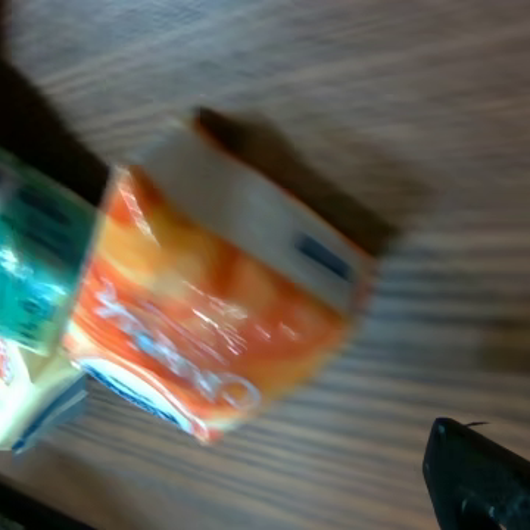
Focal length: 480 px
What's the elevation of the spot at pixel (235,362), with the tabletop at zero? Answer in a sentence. It's 0.030 meters up.
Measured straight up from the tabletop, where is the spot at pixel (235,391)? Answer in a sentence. Its height is 0.029 meters.
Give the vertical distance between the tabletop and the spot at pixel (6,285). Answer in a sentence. Its height is 0.032 meters.
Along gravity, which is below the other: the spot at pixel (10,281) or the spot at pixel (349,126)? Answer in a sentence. It's the spot at pixel (349,126).
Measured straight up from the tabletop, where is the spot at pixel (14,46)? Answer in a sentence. It's 0.000 meters up.
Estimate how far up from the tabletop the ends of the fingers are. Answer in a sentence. The tips are 0.042 meters up.
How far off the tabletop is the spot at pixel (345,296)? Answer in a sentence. It's 0.017 meters up.
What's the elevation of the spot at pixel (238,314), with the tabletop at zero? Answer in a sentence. Its height is 0.029 meters.
